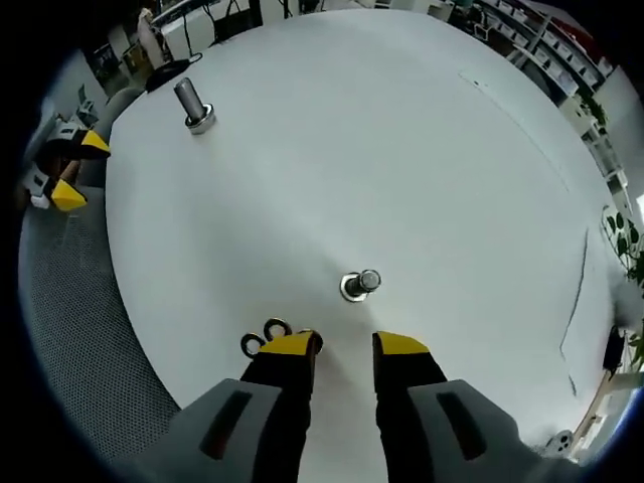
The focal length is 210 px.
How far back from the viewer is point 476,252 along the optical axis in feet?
0.495

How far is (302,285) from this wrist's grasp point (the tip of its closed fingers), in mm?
44

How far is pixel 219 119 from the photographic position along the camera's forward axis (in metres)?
0.185

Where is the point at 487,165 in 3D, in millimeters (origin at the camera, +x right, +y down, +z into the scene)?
(167, -82, 179)

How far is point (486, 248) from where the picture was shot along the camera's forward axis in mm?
152

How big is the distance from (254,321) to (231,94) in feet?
0.859

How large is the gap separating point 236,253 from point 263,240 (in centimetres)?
2.2

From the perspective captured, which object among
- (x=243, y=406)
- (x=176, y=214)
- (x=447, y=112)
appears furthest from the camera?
(x=447, y=112)

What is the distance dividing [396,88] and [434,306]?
0.810 feet

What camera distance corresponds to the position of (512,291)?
0.464 feet

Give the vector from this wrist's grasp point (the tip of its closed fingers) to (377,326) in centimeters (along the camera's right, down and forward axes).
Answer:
(1.8, 0.3, 0.6)

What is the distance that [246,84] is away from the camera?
0.205 meters

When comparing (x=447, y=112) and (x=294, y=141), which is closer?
(x=294, y=141)

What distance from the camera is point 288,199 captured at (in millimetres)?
158

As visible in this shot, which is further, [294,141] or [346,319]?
[294,141]

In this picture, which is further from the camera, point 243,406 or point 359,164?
point 359,164

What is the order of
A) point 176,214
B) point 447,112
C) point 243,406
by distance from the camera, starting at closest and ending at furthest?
point 243,406, point 176,214, point 447,112

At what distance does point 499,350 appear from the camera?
0.126 meters

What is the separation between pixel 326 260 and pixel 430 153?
14.0 centimetres

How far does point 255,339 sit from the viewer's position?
12.8cm

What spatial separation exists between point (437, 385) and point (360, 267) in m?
0.098

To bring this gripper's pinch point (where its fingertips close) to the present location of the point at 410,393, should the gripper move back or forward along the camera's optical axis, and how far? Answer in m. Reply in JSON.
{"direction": "back", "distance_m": 0.075}

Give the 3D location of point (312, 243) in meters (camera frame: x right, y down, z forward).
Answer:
(-0.016, 0.002, 0.149)

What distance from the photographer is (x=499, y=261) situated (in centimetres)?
14.9

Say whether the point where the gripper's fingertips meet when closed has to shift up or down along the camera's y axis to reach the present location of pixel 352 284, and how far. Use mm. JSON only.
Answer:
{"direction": "up", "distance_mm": 27}

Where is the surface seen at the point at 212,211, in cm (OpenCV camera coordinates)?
(-10.0, -2.4, 15.3)

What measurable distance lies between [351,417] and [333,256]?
12.1cm
